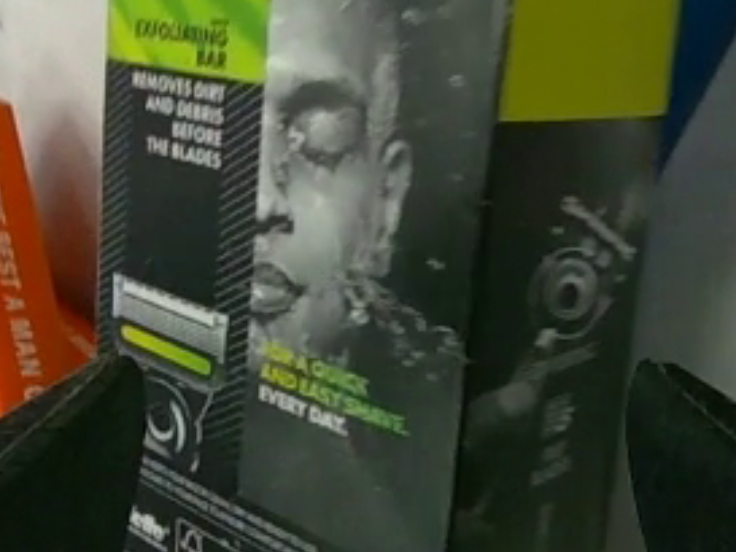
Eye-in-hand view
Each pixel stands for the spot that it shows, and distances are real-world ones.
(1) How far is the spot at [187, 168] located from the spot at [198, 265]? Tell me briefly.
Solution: Somewhere around 0.7 inches.
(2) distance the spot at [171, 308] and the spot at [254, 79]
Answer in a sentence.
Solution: I get 2.0 inches.
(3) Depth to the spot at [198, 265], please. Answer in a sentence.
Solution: The spot at [198, 265] sits about 7.8 inches away.
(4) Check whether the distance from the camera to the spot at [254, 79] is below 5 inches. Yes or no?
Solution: No.
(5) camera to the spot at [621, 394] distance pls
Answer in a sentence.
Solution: The depth is 8.0 inches.
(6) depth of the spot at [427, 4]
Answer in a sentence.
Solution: That's 6.1 inches.
